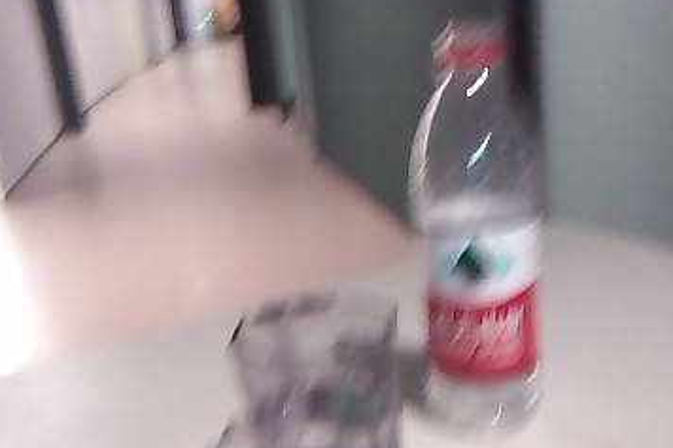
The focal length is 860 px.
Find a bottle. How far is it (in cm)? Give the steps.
Pixel: (477, 159)
Opposite edges: (476, 21), (476, 428)
Apparent span = 428 - 21 = 407 px
True span ≈ 22.3 cm
Distance = focal length × true span / apparent span = 860 × 22.3 / 407 = 47.1 cm
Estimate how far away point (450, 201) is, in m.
0.45
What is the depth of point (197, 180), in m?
5.11
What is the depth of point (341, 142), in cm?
468.8
